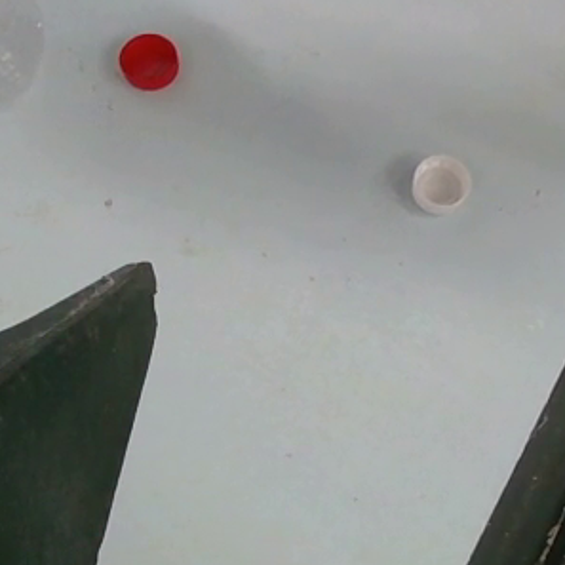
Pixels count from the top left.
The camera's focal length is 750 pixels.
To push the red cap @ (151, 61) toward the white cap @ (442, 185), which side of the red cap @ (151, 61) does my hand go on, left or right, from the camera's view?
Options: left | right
left

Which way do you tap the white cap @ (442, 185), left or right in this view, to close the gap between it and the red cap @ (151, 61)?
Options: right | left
left

